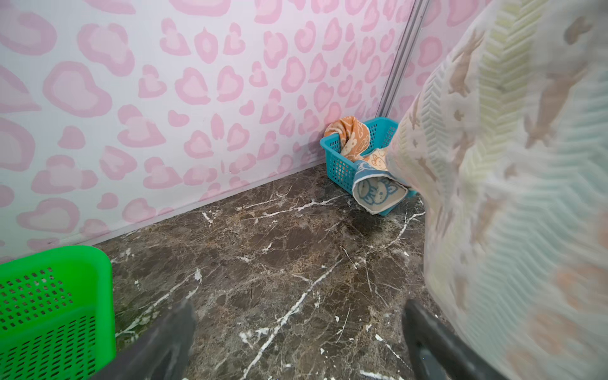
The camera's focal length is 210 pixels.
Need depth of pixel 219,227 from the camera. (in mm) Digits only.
464
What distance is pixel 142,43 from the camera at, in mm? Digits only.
326
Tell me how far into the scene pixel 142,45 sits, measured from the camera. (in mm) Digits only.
327
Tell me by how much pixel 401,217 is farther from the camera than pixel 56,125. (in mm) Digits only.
235
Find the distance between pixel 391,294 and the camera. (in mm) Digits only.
396
